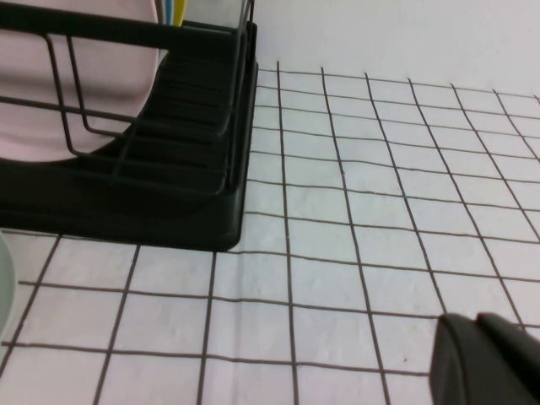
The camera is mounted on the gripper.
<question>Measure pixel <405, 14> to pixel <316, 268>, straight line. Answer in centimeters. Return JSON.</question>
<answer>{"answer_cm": 36.1}</answer>
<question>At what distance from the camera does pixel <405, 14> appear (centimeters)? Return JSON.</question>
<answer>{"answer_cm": 58.2}</answer>
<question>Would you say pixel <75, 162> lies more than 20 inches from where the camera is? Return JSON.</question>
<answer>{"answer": false}</answer>
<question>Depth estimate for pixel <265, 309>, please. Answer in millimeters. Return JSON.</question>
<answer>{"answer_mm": 334}</answer>
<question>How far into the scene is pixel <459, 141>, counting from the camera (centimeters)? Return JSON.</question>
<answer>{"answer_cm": 53.7}</answer>
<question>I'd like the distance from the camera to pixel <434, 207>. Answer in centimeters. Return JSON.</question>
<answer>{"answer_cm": 44.3}</answer>
